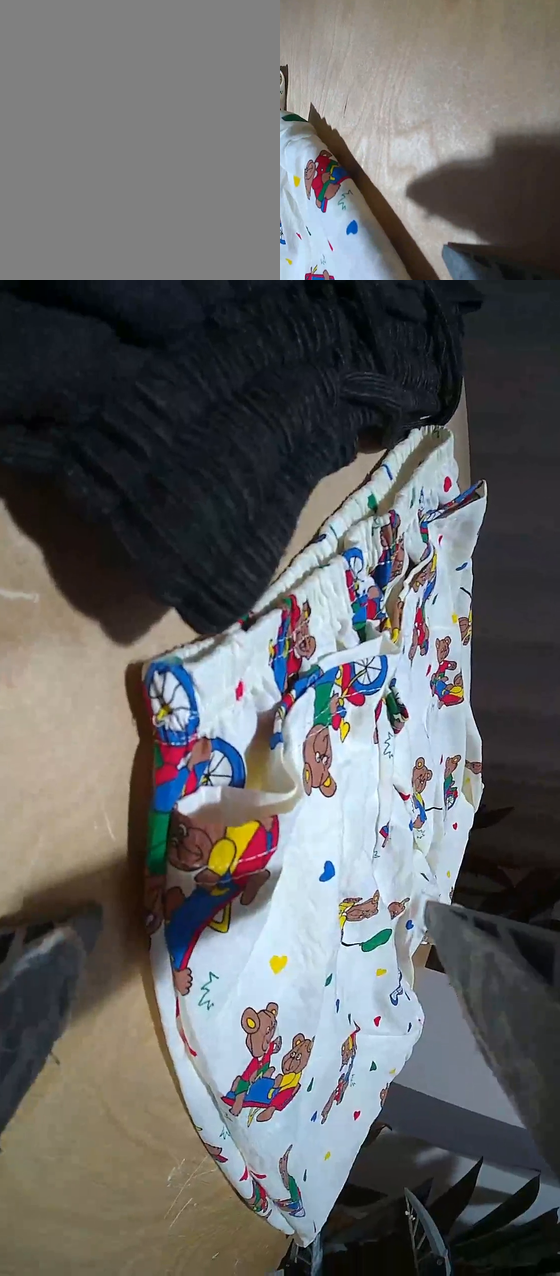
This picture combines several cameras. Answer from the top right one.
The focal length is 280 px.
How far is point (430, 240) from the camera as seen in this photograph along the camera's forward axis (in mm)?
131

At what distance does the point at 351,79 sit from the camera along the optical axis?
0.191m

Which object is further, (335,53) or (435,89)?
(335,53)

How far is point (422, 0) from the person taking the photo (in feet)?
0.458

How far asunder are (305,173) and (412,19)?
118 mm

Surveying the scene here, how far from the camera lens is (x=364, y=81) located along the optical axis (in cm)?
17.9

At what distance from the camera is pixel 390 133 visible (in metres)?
0.157

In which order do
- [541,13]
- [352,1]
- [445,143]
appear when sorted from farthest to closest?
[352,1], [445,143], [541,13]

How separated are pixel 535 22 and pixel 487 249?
0.266 feet

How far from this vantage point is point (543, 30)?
9.6 cm

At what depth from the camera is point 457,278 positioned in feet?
0.337

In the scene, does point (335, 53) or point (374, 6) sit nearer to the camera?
point (374, 6)

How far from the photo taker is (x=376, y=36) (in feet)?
0.555

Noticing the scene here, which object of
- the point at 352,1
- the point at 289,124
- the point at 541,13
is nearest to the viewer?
the point at 541,13

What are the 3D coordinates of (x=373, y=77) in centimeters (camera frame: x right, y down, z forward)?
(-2.7, -3.8, 17.1)

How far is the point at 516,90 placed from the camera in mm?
103

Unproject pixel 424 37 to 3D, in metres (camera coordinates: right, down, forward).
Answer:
(0.003, -0.049, 0.138)

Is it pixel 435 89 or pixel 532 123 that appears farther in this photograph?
pixel 435 89

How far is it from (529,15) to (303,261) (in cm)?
26.4

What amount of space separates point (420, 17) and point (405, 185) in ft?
0.270

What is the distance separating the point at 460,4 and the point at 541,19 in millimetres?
38

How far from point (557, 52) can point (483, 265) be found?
0.069 meters

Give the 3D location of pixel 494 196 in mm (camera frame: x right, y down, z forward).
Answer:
(28, 20, 108)
